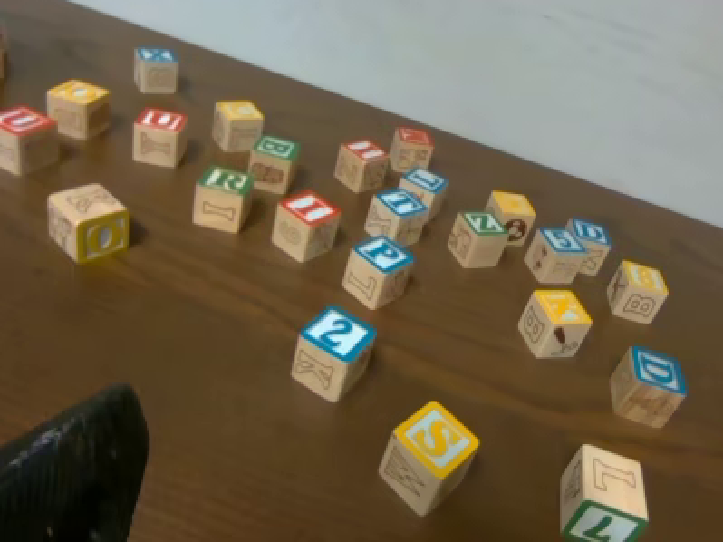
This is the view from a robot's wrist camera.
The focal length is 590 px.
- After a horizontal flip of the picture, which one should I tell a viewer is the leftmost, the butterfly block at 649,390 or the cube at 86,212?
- the butterfly block
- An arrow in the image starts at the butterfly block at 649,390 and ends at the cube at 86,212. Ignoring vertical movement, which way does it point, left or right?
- left
